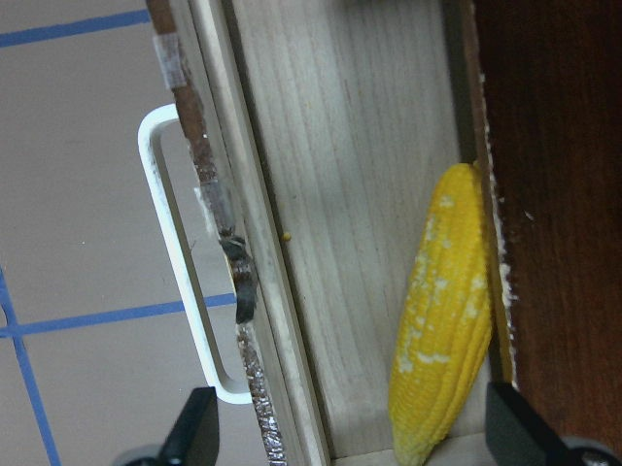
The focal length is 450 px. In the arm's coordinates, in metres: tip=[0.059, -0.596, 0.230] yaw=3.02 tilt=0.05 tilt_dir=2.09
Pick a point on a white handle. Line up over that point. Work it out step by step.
White handle: pixel (231, 390)
Spot straight below the gripper: (330, 301)
Gap right in the picture ≈ -0.057 m
Gap up in the picture ≈ -0.042 m
Picture right, in the arm's axes = (cos(yaw), sin(yaw)) = (cos(3.02), sin(3.02)) = (-0.993, 0.121)
Picture up, in the arm's axes = (-sin(yaw), cos(yaw)) = (-0.121, -0.993)
Move = gap right * picture right + gap up * picture up = -0.057 * (-0.993, 0.121) + (-0.042) * (-0.121, -0.993) = (0.062, 0.035) m
New position = tip + move = (0.059, -0.596) + (0.062, 0.035) = (0.121, -0.561) m
Length of the move = sqrt(0.062^2 + 0.035^2) = 0.071 m
Already lined up (within 0.02 m)? 0.071 >= 0.02, so no
